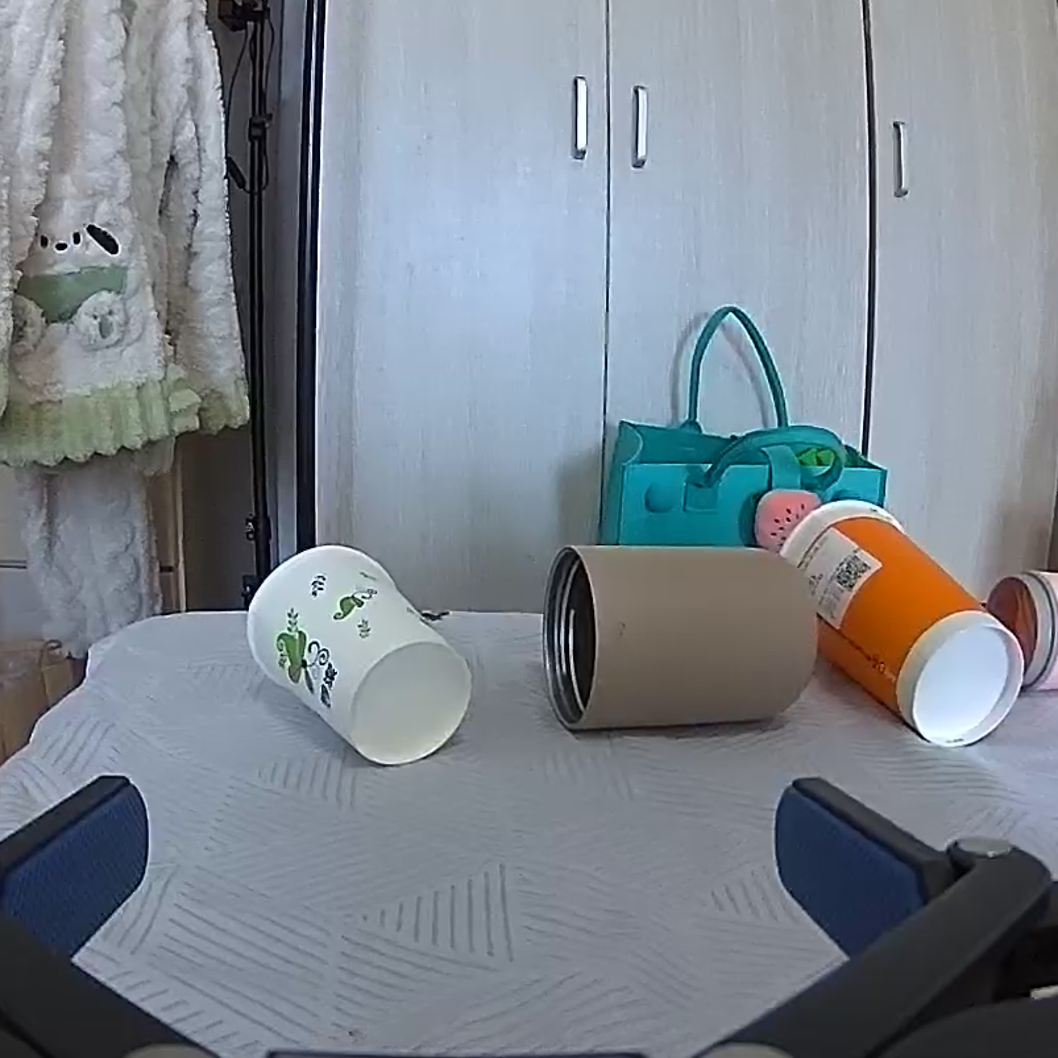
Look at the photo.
1. If this photo were mirrored left-to-right, would the tan cup seen at (x=654, y=638) then appear to the left of the orange cup seen at (x=903, y=626)?
no
2. If an outpainting tool extended the scene outward past the tan cup seen at (x=654, y=638), away from the orange cup seen at (x=903, y=626), which border would grow, left or right?
left
